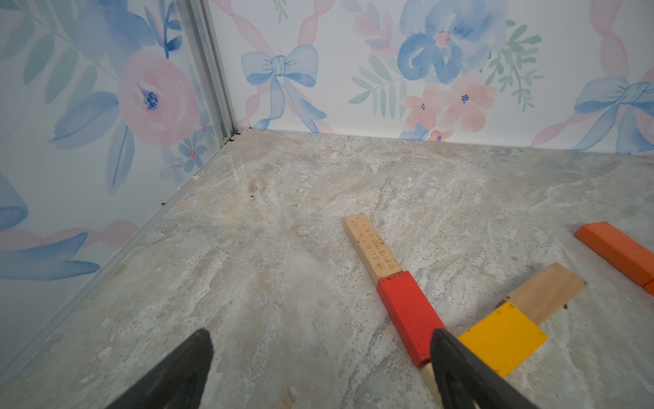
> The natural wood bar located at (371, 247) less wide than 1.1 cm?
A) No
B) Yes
A)
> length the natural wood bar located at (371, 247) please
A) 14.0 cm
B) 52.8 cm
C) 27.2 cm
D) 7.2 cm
D)
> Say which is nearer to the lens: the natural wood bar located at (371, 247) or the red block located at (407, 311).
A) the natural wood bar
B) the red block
B)
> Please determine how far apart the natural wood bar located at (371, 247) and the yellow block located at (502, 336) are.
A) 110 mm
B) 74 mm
A)
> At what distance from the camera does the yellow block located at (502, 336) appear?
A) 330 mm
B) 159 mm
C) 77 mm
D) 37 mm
B)
